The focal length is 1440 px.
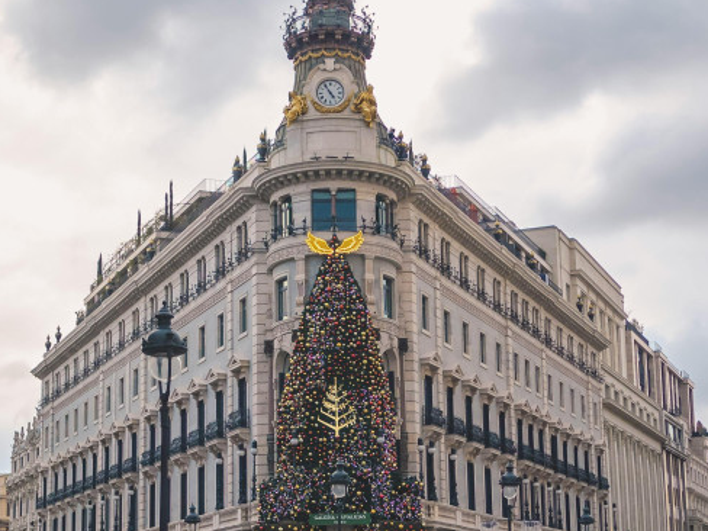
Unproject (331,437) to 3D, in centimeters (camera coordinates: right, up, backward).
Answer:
(-89, -678, -5690)

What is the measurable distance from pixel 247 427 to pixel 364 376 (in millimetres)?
7349

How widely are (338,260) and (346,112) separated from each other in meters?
6.92

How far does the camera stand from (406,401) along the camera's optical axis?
203 ft

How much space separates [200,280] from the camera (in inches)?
2817

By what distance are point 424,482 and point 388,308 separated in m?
7.60

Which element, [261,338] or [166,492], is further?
[261,338]

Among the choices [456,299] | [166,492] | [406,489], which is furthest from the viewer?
[456,299]

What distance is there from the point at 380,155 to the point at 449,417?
41.0 feet

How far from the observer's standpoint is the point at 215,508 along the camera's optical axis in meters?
65.9

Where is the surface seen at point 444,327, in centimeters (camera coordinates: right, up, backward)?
(428, -291, -6812)

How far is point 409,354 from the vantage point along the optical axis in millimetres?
62416

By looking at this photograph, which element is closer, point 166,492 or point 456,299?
point 166,492

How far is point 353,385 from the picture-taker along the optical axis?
2263 inches

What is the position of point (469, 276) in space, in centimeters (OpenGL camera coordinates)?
(581, -55, -7275)

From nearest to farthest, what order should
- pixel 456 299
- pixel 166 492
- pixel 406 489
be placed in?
pixel 166 492 < pixel 406 489 < pixel 456 299

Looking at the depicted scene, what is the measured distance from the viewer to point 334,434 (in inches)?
2240

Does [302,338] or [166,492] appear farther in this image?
[302,338]

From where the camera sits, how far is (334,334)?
57851 millimetres

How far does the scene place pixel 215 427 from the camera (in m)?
65.9

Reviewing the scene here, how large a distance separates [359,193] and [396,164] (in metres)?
2.98

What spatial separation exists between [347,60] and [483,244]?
13.9 meters

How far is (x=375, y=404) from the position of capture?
189ft
